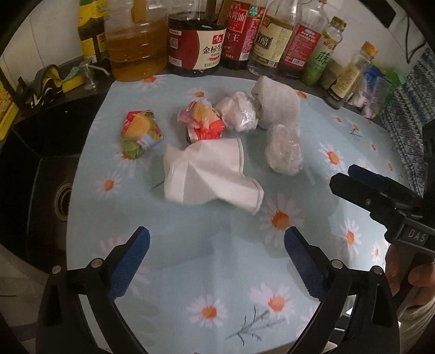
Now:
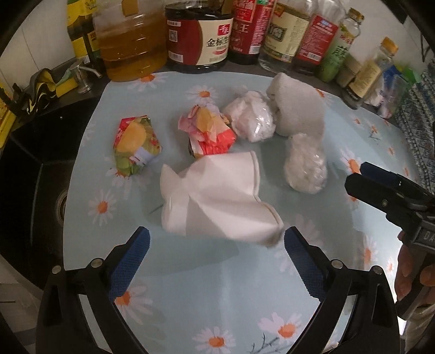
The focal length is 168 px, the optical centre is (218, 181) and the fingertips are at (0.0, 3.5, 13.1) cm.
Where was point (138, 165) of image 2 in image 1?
[143, 148]
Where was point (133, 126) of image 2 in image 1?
[139, 117]
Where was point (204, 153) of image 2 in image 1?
[198, 139]
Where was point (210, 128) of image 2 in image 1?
[204, 118]
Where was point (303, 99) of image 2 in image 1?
[282, 97]
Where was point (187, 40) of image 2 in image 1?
[185, 47]
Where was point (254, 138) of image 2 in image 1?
[239, 128]
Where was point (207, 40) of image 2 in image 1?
[203, 48]
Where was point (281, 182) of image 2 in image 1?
[263, 164]
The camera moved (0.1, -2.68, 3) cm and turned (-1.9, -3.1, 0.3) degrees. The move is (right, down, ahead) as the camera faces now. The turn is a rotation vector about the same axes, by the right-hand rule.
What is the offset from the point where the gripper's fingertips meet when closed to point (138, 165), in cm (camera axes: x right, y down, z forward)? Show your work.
Match in image 1: (143, 148)
Lens distortion: small
With the camera's turn undone = (143, 148) rotated by (1.9, 3.1, -0.3) degrees = (153, 143)
Shift in y = 143 - 165 = -22 px
Pixels from centre = 143 - 181 = -38 px
Depth = (focal length * move down - pixels from centre * move ahead) / shift = (168 * (-2.68) - (-38) * 3) / (-22) = (-450.24 - (-114)) / (-22) = -336.24 / (-22) = 15.3 cm
Right of the camera ~ -7.9 cm
Down from the camera ~ -1.7 cm
Offset = (right, down, depth) - fingertips = (-7.9, -1.7, 15.3) - (0.0, 3.5, 13.1) = (-7.9, -5.2, 2.2) cm
Between the fingers? no
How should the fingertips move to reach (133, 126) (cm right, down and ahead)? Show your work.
Match in image 1: (139, 117)
Lens distortion: too large to triangulate
Depth by eye ~ 15.5 cm
Right of the camera ~ -9.0 cm
Down from the camera ~ -5.9 cm
Offset = (right, down, depth) - fingertips = (-9.0, -5.9, 15.5) - (0.0, 3.5, 13.1) = (-9.0, -9.4, 2.4) cm
Between the fingers? no
